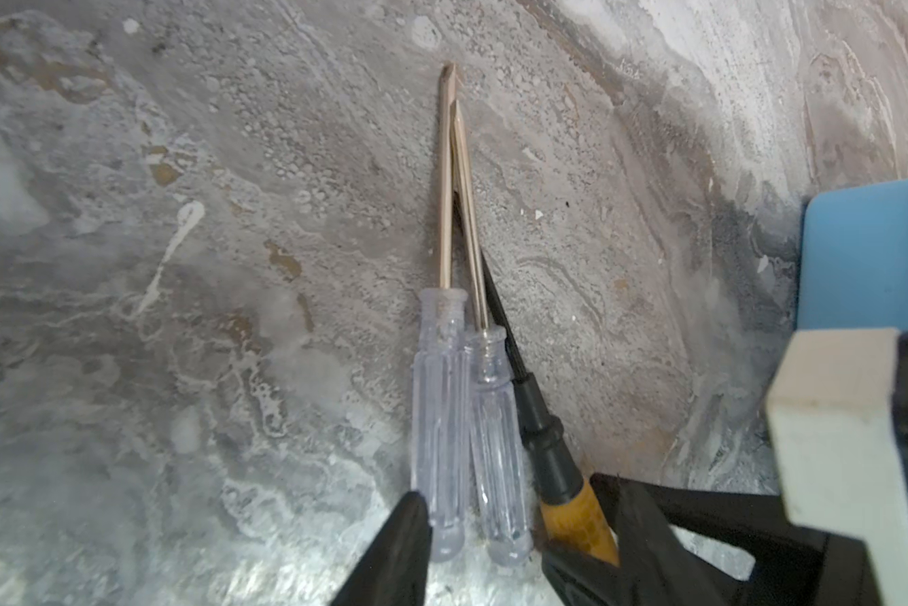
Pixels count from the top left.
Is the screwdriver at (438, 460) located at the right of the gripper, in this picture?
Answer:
No.
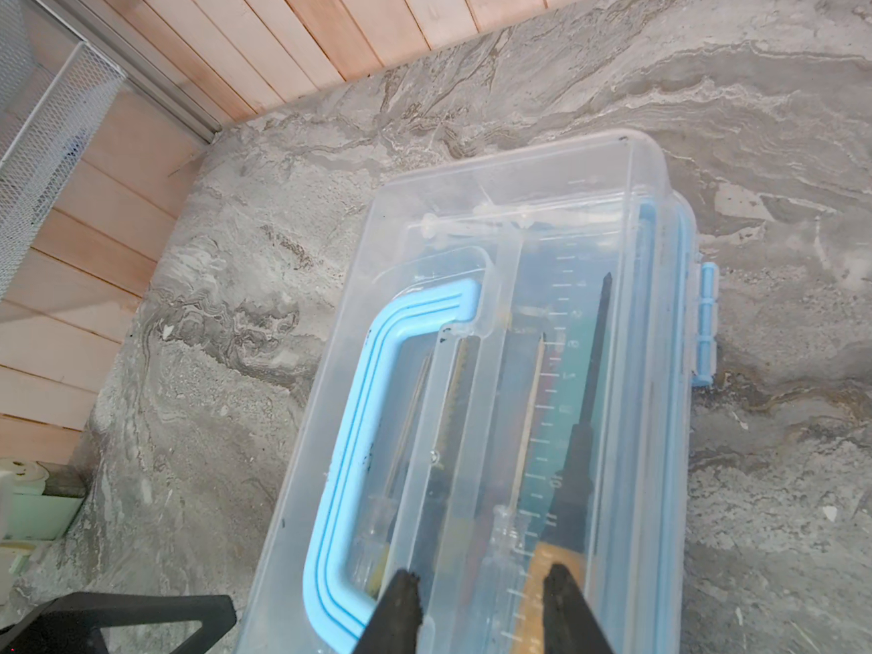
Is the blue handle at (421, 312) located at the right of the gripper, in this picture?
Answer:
No.
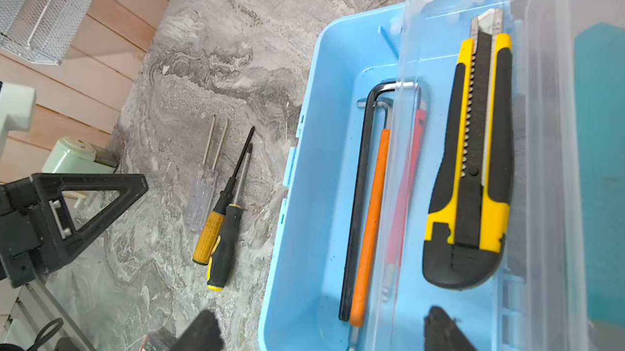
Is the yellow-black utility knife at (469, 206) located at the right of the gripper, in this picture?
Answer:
Yes.
